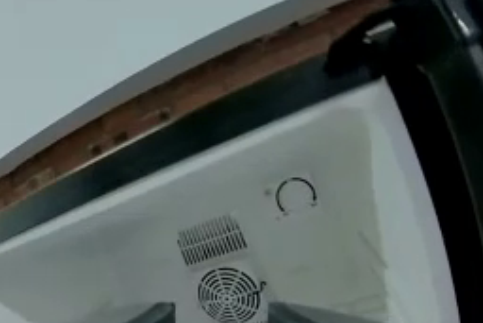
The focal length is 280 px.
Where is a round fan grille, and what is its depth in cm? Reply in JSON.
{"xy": [231, 295], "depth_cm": 33.9}
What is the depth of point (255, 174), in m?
0.33
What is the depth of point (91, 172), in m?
0.15
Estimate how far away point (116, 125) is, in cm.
61.7
